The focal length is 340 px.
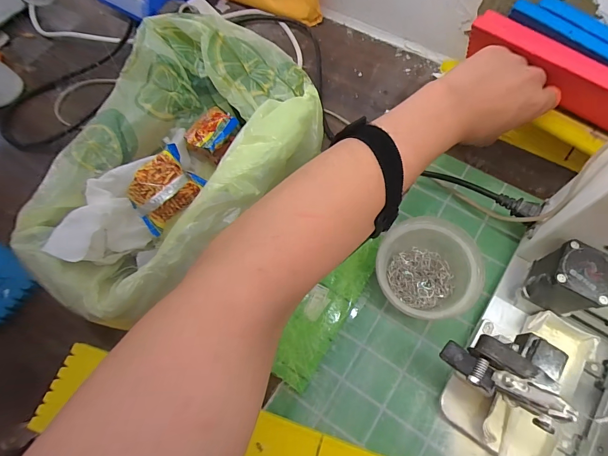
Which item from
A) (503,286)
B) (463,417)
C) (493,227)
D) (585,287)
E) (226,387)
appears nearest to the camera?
(226,387)

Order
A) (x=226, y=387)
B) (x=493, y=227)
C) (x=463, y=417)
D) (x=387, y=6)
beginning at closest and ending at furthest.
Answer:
(x=226, y=387) < (x=463, y=417) < (x=493, y=227) < (x=387, y=6)

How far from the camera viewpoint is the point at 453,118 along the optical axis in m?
0.27

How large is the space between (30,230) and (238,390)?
0.28 m

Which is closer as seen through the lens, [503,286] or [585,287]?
[585,287]

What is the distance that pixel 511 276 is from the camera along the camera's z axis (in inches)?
13.04

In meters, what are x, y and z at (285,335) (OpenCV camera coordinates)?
(-0.018, 0.110, 0.352)

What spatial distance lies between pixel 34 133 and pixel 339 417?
540 mm

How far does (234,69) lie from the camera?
363mm

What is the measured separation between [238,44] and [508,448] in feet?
1.49

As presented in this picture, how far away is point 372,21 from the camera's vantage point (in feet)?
1.64

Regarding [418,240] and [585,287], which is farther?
[418,240]

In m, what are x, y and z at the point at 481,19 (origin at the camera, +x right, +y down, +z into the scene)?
(0.189, -0.221, 0.347)

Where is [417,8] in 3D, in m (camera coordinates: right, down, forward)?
(0.150, -0.288, 0.439)

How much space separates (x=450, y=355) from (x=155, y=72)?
0.39m

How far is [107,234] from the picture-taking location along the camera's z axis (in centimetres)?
32.9

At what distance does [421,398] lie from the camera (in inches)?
12.70

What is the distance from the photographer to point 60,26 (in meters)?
0.63

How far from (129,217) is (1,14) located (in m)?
0.50

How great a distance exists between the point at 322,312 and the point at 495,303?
6.84 inches

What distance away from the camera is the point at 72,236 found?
0.32 meters

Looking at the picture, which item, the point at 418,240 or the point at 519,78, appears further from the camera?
the point at 418,240

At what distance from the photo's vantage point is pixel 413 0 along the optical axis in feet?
1.42
